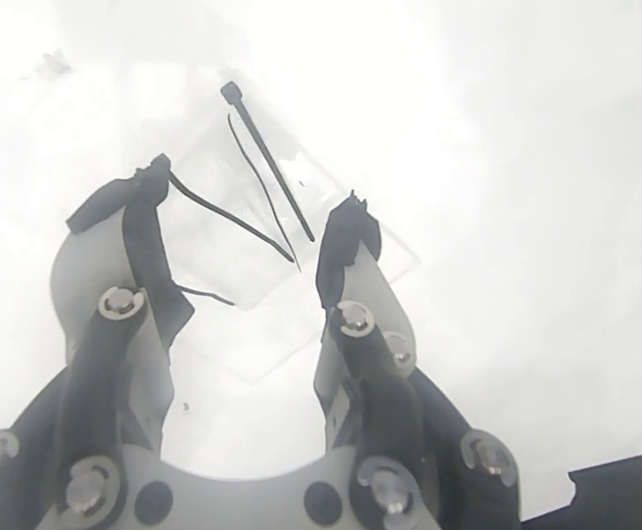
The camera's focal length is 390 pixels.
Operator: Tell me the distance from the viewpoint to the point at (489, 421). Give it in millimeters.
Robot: 320
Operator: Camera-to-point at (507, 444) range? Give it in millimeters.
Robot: 341
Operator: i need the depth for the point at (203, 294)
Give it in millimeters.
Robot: 200
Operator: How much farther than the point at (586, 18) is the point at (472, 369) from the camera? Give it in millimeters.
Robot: 119
